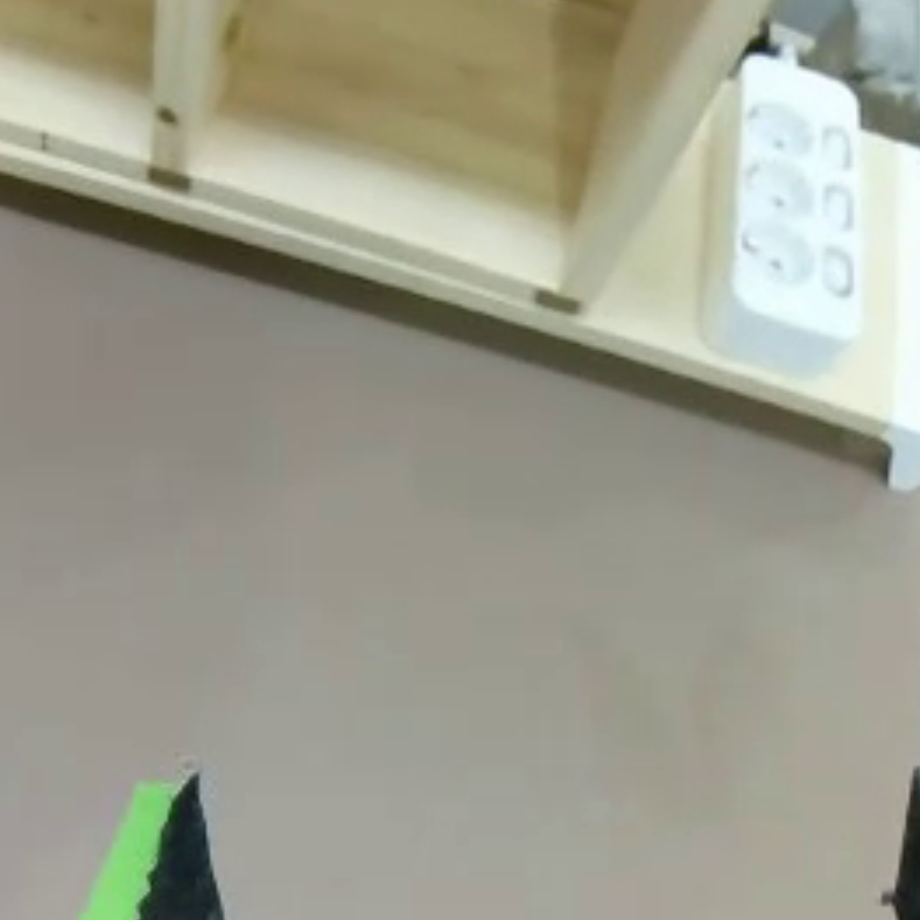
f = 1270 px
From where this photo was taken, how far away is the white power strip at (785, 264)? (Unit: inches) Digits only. 23.5
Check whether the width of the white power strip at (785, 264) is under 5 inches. yes
